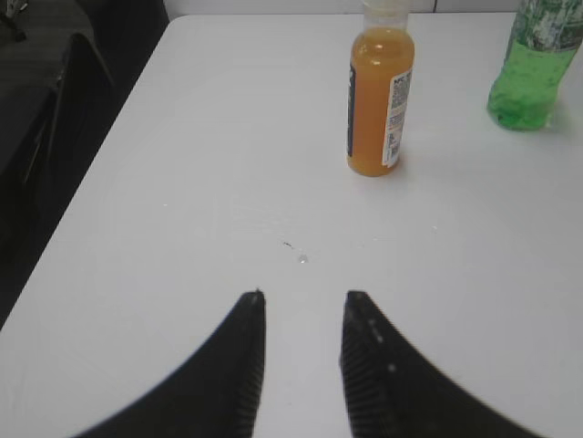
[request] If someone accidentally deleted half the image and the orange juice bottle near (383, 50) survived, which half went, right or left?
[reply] Left.
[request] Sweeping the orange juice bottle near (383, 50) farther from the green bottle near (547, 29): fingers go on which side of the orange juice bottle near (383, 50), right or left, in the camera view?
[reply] Right.
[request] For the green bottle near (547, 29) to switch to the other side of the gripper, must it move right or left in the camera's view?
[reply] Left.
